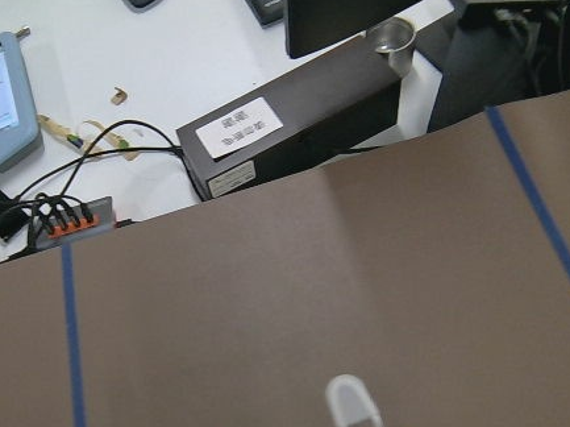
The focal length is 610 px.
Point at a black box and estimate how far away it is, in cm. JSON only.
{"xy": [336, 100], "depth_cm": 62.4}
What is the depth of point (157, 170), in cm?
71.7
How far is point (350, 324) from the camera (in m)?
0.478
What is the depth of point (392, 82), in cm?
62.0
